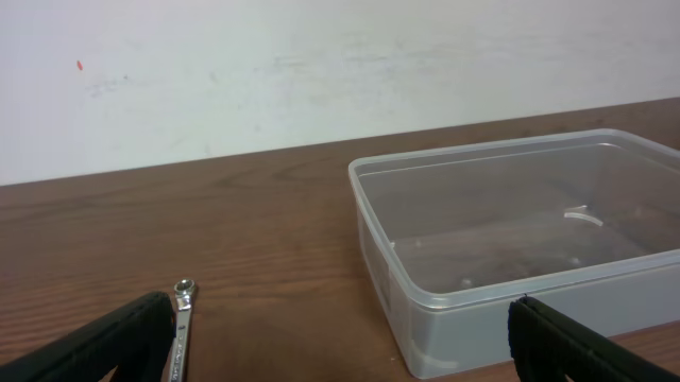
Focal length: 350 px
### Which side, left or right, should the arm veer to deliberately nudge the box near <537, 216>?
right

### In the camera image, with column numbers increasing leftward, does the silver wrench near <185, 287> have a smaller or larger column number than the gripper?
larger

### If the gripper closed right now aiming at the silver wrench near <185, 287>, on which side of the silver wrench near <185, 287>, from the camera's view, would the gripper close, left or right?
right

